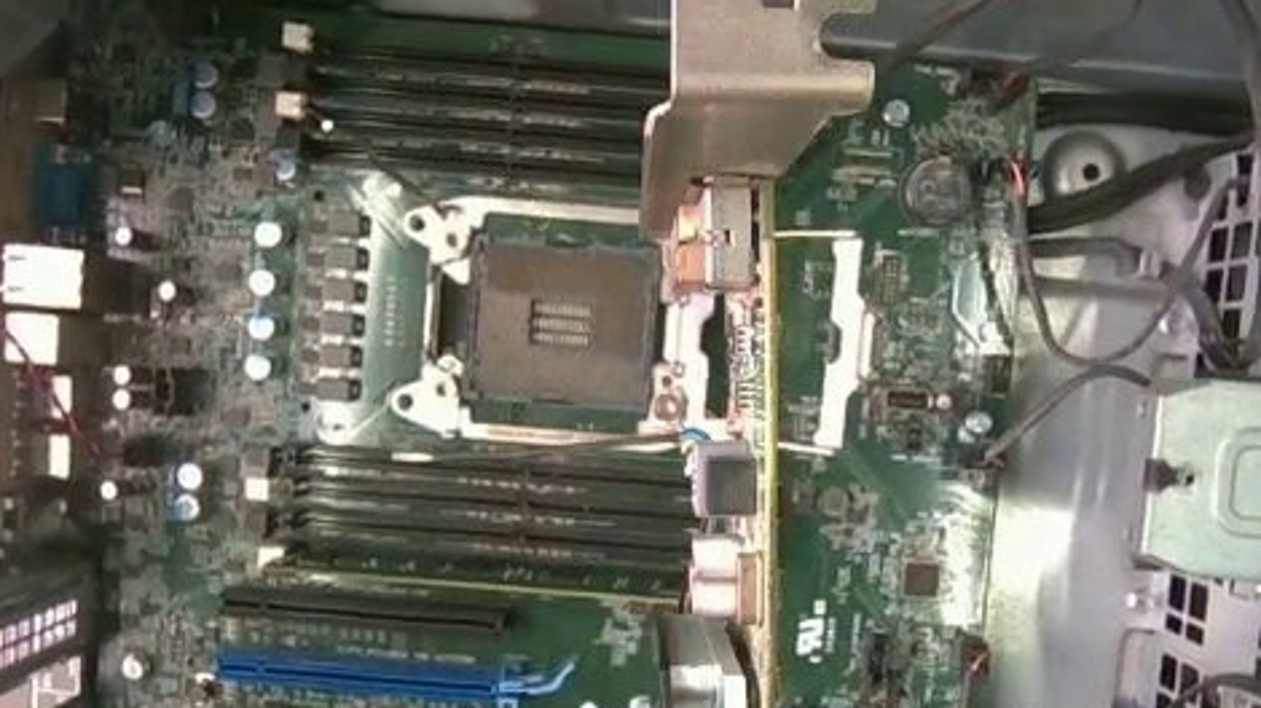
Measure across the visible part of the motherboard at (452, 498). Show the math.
Real size: about 28.4 cm
Opposite edges: (99, 481), (988, 524)
Size in the image = sqrt((988 - 99)^2 + (524 - 481)^2) = 890 px
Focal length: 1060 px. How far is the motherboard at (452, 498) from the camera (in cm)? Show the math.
Distance = focal length * real size / size in the image = 1060 * 28.4 / 890 = 33.8 cm
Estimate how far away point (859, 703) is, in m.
0.342
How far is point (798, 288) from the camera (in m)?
0.333
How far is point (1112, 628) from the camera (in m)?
0.356
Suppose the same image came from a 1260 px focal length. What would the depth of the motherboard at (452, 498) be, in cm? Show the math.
Distance = focal length * real size / size in the image = 1260 * 28.4 / 890 = 40.2 cm
